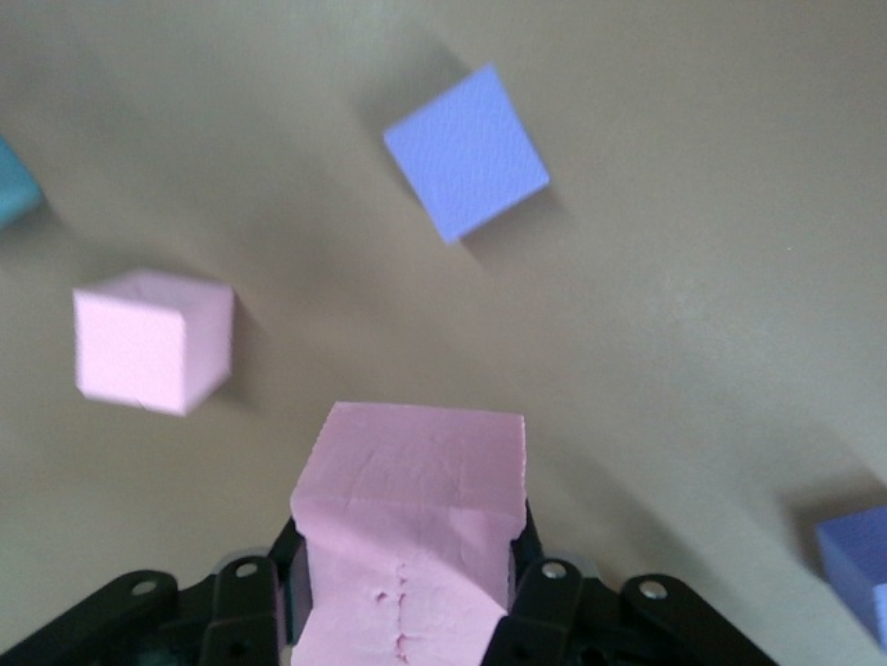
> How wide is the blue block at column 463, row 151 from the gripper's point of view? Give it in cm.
5.9 centimeters
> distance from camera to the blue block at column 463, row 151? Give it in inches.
10.1 inches
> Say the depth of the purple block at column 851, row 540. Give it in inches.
14.1 inches
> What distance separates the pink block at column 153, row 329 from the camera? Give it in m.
0.293 meters
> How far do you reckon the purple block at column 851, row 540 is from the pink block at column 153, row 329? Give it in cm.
46.0 centimeters
